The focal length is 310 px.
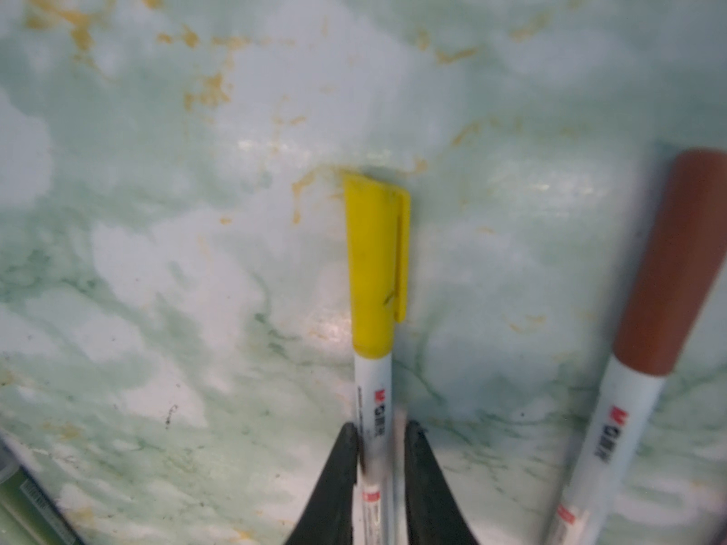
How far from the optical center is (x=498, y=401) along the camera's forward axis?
0.09m

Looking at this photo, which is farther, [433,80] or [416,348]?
[416,348]

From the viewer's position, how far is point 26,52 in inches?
3.21

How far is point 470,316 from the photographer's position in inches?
3.05

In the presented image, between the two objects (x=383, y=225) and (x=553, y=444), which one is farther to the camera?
(x=553, y=444)

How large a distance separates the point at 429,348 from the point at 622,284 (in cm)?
4.7

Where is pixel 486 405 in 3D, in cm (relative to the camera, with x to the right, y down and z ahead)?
(3.5, 3.6, 8.6)

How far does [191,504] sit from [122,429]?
0.04 m

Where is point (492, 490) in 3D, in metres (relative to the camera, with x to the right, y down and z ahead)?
(0.042, 0.066, 0.097)

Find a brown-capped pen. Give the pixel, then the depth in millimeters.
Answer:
(614,425), 69 millimeters

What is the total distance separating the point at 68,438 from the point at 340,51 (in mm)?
185

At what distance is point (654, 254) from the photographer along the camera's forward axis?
0.192 feet

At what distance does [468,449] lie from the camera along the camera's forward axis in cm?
9.3

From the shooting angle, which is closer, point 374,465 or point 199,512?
point 374,465

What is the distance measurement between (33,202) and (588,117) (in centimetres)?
15.1

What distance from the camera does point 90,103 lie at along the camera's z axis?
0.08 meters

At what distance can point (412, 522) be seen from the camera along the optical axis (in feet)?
0.24

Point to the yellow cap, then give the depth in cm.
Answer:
(375,264), 6.6 cm

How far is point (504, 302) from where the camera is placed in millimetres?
74
